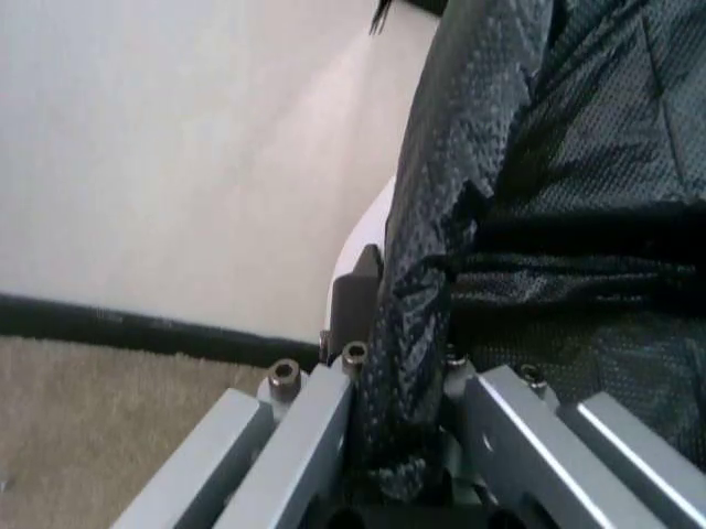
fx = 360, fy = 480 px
> Estimate depth: the spot at (215, 289). I need it in millimetres. Answer in JSON.
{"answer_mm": 470}
> Taking depth into account, what's the distance between the spot at (274, 216) and the spot at (91, 323)? I need it in millimetres. Answer in JSON.
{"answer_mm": 290}
> Given the spot at (234, 380) and the spot at (378, 170), return the one farther from the camera. Answer in JSON.
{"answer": "spot at (234, 380)"}
> Compare the depth of the spot at (206, 101) and the spot at (91, 323); which is closer to the camera? Answer in JSON.
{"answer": "spot at (206, 101)"}
> Judging from the image, how far is the spot at (378, 170) from the spot at (206, 101)? I need it in millimetres. Answer in JSON.
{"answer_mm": 183}
